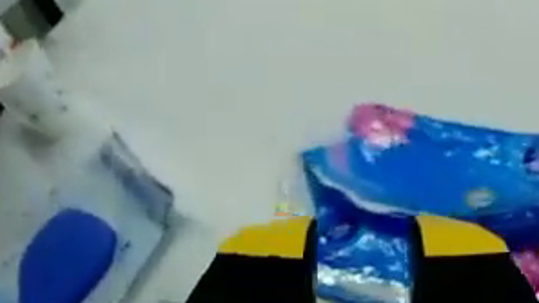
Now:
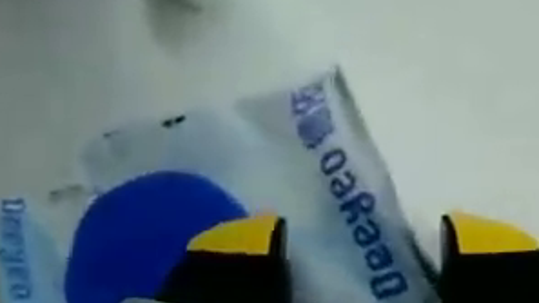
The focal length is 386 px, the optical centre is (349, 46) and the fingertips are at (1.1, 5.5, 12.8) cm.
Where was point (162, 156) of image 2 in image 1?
[53, 207]
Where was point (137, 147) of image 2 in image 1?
[39, 210]
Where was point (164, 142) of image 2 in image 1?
[52, 200]
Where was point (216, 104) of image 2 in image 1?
[74, 175]
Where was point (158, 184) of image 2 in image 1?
[54, 220]
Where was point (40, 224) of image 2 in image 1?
out of view
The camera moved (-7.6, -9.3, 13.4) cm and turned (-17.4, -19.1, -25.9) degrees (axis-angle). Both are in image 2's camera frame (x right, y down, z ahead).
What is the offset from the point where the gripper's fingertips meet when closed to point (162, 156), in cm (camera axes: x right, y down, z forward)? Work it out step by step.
Match in image 1: (53, 207)
Lens distortion: large, but it mostly cancels out here
Corrected for the turn = (53, 207) rotated by (17.4, 19.1, 25.9) degrees = (216, -21)
Disparity in y = -21 - 156 = -177 px
Pixels from centre = -21 - 46 = -67 px
Depth = (focal length × move down - pixels from centre × move ahead) / disparity = (386 × (-9.3) - (-67) × 13.4) / (-177) = (-3589.8 - (-897.8)) / (-177) = -2692 / (-177) = 15.2 cm
Right of the camera ≈ -8.3 cm
Down from the camera ≈ 4.9 cm
Offset = (right, down, depth) - fingertips = (-8.3, 4.9, 15.2) - (1.1, 5.5, 12.8) = (-9.4, -0.6, 2.4) cm
Would the fingertips close on that exact spot? no
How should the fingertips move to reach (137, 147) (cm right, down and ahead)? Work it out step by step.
Match in image 1: (39, 210)
Lens distortion: large, but it mostly cancels out here
Corrected for the turn = (39, 210) rotated by (17.4, 19.1, 25.9) degrees = (206, -23)
Disparity in y = -23 - 147 = -170 px
Pixels from centre = -23 - 46 = -69 px
Depth = (focal length × move down - pixels from centre × move ahead) / disparity = (386 × (-9.3) - (-69) × 13.4) / (-170) = (-3589.8 - (-924.6)) / (-170) = -2665.2 / (-170) = 15.7 cm
Right of the camera ≈ -10.0 cm
Down from the camera ≈ 4.7 cm
Offset = (right, down, depth) - fingertips = (-10.0, 4.7, 15.7) - (1.1, 5.5, 12.8) = (-11.1, -0.8, 2.9) cm
Would the fingertips close on that exact spot? no
